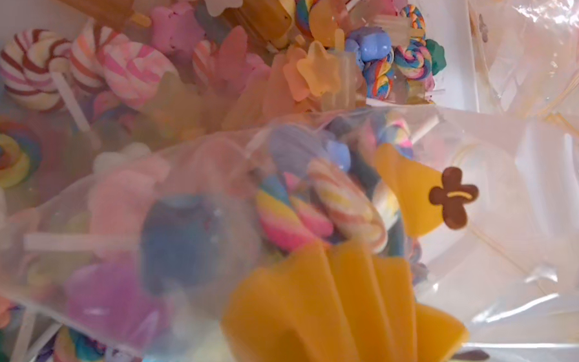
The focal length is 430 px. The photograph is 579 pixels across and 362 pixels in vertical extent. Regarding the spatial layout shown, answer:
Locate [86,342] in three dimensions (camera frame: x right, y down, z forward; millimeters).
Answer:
(-66, 49, 173)

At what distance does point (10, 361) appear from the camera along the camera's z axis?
0.532ft

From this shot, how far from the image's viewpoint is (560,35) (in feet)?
1.051

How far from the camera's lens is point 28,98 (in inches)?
6.28

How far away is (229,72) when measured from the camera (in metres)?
0.179

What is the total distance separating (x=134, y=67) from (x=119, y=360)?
0.316 ft

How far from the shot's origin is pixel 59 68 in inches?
6.45

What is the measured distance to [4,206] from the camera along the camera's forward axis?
0.152 meters

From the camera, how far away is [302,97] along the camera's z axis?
0.173 m

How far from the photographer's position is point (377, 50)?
20.5 cm

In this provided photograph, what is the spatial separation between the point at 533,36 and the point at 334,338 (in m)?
0.344

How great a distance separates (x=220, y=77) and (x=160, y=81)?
2.3 centimetres

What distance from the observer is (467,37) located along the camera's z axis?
31.7 centimetres

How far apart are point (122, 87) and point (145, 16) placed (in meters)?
0.032

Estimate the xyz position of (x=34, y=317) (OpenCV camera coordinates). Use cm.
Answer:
(-7.8, 3.8, 16.4)

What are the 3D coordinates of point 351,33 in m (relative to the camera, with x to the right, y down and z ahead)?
(0.031, -0.069, 0.207)
